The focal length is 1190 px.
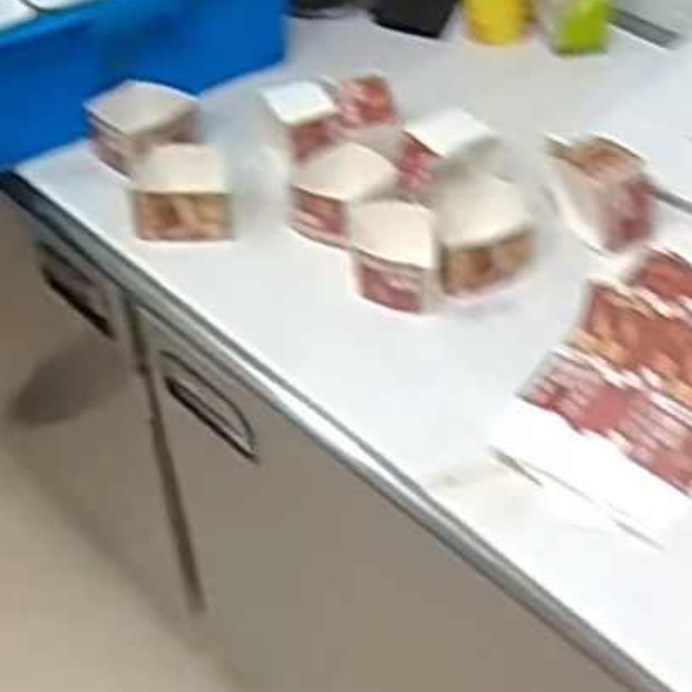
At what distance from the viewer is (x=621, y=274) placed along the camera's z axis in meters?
1.101

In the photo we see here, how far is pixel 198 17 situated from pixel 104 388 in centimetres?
96.1

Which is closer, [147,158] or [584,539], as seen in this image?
[584,539]

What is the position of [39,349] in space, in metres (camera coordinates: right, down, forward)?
(-0.537, 0.005, 2.193)

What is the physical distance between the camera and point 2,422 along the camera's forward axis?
2204mm

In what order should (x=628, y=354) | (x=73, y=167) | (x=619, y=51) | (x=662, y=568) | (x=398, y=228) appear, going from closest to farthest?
(x=662, y=568)
(x=628, y=354)
(x=398, y=228)
(x=73, y=167)
(x=619, y=51)

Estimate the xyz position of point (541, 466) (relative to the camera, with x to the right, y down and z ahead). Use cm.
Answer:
(15.6, 9.7, 94.1)

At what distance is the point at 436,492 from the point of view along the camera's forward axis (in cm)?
96.1

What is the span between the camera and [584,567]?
893 millimetres

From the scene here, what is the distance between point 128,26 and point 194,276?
31.4 centimetres

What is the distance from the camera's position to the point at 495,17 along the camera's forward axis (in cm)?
144.5

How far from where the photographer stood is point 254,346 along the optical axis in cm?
117.7

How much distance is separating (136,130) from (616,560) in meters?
0.715

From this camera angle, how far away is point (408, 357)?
3.627ft

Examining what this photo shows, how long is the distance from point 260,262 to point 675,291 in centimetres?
40.6

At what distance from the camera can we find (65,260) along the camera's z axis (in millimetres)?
1335

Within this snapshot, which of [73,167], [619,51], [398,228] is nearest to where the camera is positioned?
[398,228]

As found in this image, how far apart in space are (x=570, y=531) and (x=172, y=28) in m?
0.780

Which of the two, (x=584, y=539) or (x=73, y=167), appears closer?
(x=584, y=539)

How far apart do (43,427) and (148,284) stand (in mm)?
1026

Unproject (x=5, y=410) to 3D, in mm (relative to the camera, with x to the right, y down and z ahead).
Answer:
(-598, 113, 2210)

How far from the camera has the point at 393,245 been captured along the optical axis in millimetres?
1140

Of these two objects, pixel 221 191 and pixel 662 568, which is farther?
pixel 221 191
